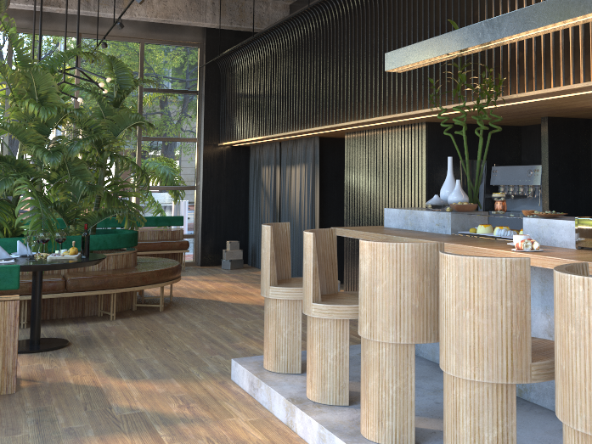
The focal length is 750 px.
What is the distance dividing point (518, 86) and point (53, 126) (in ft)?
18.2

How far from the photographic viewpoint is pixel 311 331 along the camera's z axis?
4.56 meters

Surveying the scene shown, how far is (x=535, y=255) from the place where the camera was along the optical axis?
3.66m

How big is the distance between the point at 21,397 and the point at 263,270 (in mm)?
1754

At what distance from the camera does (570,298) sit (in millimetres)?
2357

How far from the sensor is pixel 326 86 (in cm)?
876

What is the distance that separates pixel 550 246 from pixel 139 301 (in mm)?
6280

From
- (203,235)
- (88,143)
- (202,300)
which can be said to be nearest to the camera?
(88,143)

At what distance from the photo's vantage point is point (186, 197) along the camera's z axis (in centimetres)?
1323

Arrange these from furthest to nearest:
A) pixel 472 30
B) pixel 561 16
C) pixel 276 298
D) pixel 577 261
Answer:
pixel 276 298 > pixel 472 30 > pixel 561 16 > pixel 577 261

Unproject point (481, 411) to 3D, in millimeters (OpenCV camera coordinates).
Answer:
(726, 739, 2994)

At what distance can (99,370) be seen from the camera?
6.12m

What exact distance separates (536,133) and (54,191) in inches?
224

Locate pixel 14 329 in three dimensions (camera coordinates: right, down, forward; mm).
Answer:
(-1864, 698, 5545)

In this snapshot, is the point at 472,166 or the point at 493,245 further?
the point at 472,166

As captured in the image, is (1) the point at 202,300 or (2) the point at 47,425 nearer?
(2) the point at 47,425

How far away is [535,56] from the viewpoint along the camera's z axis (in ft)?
16.7

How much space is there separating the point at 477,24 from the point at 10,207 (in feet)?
21.1

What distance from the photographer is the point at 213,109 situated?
13.1m

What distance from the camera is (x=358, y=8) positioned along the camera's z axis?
25.8 ft

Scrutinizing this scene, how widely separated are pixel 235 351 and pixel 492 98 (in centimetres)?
306

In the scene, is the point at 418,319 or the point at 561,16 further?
the point at 561,16

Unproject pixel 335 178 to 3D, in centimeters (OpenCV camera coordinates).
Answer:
(55, -60, 1055)
